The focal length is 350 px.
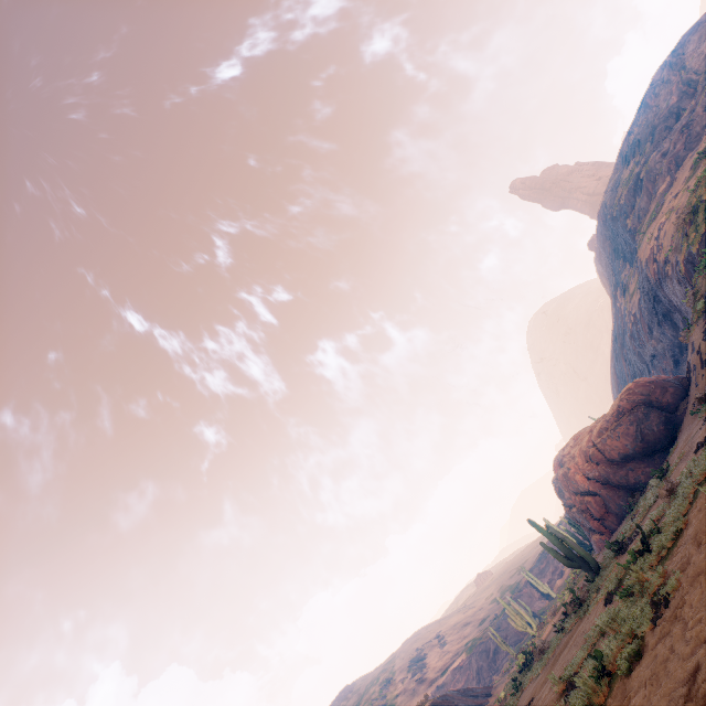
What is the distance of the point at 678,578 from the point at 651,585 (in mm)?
1287

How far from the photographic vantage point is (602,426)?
21.6 meters

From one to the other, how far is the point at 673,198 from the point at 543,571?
177 ft

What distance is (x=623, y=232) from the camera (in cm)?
5194

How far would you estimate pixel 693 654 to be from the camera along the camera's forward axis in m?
3.64

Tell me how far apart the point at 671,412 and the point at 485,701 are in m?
26.3

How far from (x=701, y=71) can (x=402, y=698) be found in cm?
9238

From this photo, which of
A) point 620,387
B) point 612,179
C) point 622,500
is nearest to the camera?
point 622,500

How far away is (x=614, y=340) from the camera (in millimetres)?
59656

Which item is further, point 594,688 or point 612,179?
point 612,179

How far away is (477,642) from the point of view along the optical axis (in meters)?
50.6

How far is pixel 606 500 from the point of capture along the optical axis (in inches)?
830

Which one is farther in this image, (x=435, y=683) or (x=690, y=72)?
(x=435, y=683)

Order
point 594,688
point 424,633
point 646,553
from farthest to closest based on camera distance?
1. point 424,633
2. point 646,553
3. point 594,688

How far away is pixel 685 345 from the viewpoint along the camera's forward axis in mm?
33219

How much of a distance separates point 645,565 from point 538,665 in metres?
9.98

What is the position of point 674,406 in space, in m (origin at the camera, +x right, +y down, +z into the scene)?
(17.69, 2.94, 19.42)

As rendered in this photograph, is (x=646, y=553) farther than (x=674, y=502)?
No

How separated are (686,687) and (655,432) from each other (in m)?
20.9

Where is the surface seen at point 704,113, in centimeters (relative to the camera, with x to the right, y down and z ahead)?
(3708, -2532, 3725)

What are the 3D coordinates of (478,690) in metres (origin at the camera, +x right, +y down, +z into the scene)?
(10.56, 28.43, 29.78)

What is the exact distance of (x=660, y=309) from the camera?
113 feet

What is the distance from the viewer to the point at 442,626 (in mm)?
68125
